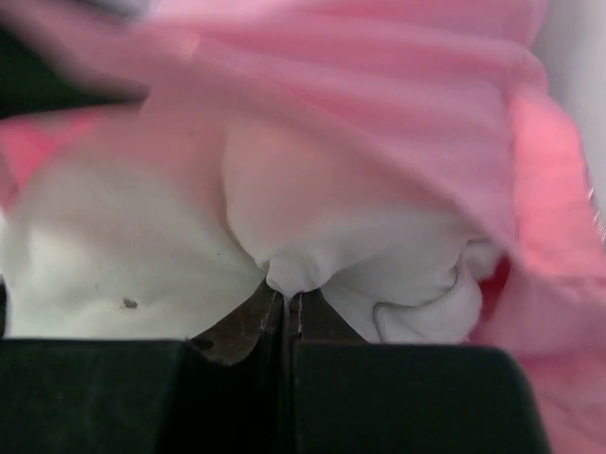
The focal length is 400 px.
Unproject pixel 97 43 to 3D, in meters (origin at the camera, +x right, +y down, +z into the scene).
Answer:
(-0.041, -0.037, 0.079)

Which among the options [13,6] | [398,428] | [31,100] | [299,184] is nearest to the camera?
[398,428]

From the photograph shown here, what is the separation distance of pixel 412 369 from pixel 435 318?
5.15 inches

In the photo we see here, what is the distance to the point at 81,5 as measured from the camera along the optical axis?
2.84 inches

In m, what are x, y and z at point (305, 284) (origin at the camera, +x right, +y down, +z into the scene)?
(0.001, 0.017, 0.115)

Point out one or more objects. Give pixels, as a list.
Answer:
- pillowcase [380, 94]
- pillow [139, 255]

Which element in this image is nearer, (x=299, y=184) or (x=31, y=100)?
(x=31, y=100)

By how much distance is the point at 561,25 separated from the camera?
332mm

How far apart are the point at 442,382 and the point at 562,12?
1.388 ft

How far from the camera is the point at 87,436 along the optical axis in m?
0.030

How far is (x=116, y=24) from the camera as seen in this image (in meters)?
0.078

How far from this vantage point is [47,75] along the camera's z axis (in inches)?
3.23

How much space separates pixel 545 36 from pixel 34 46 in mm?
392

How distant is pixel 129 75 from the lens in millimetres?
90

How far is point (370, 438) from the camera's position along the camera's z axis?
0.029m

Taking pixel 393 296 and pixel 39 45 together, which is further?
pixel 393 296

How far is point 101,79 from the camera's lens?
0.087m
